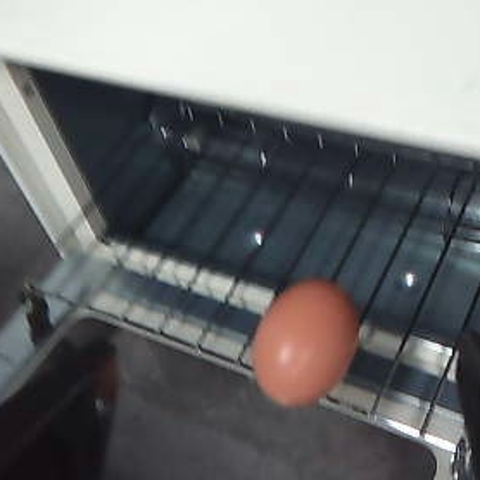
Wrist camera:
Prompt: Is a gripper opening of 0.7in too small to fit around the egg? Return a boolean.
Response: True

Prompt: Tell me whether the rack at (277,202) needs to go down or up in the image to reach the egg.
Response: down

